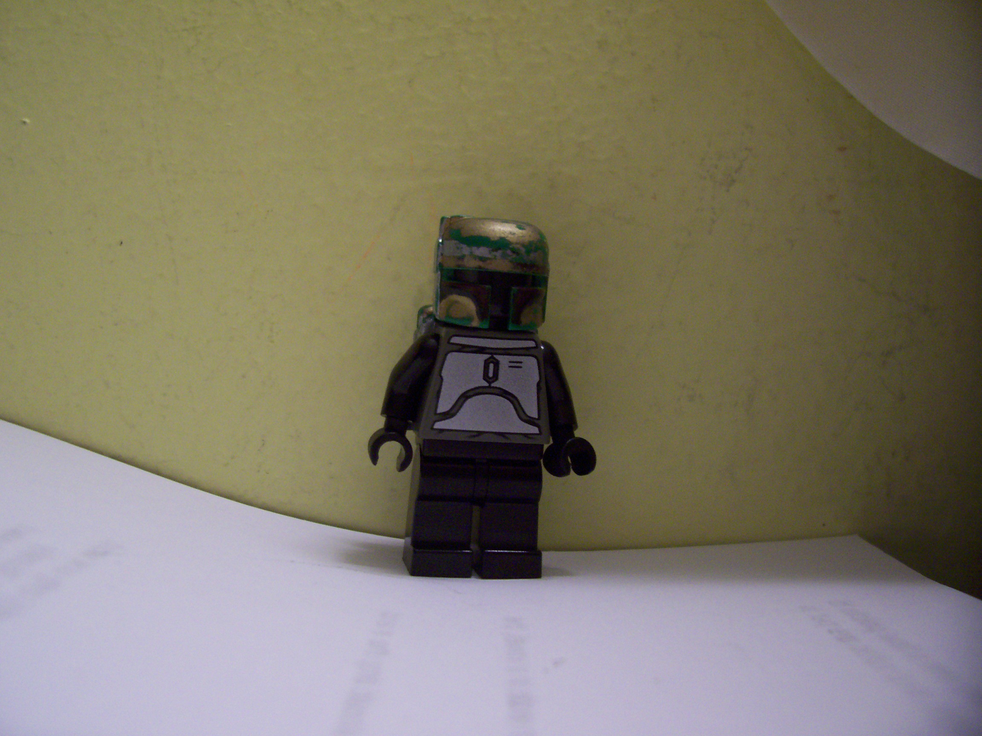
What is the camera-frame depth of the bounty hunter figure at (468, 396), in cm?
11.9
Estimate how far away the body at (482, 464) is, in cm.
11.8
